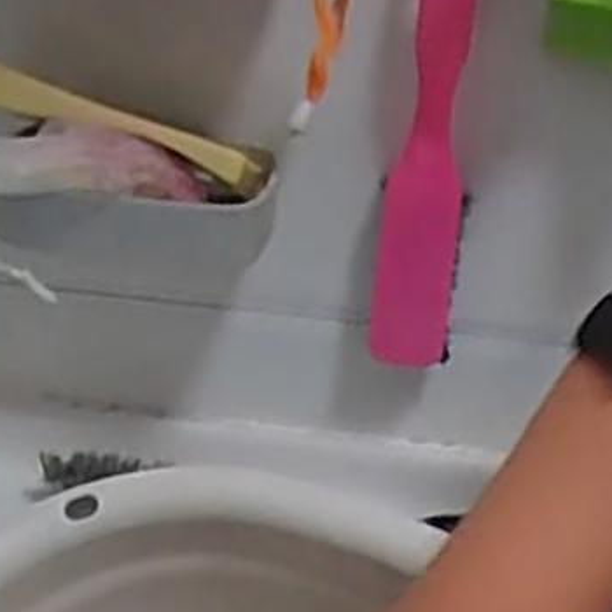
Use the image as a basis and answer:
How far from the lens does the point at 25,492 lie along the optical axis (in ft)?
2.219

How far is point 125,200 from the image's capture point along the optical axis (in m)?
0.553

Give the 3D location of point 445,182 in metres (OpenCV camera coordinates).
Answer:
(0.067, -0.060, 0.609)

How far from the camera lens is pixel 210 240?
1.899 feet

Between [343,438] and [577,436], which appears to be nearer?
[577,436]

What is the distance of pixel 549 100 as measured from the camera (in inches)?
24.01

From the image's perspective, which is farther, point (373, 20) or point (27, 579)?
point (373, 20)

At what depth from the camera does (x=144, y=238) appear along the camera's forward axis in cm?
56.9

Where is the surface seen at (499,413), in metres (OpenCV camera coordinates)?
(0.104, 0.058, 0.675)

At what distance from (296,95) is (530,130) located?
121 mm

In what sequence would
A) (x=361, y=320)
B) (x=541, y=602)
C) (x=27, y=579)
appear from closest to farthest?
(x=541, y=602)
(x=27, y=579)
(x=361, y=320)

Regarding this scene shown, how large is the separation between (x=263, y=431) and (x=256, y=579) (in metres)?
0.194

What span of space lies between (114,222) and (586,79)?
23.8 cm

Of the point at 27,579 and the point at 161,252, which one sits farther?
the point at 161,252

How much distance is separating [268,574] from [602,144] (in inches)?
11.05

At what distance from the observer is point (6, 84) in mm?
575

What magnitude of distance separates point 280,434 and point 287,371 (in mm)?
34

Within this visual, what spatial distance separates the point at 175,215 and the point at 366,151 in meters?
0.161

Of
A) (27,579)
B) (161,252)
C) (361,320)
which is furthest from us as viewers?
(361,320)

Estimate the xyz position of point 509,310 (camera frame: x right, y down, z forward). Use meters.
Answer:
(0.107, 0.002, 0.656)

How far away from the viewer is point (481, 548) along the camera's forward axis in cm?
35.9

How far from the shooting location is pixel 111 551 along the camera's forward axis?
1.612 feet

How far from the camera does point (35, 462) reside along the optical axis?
2.210 ft
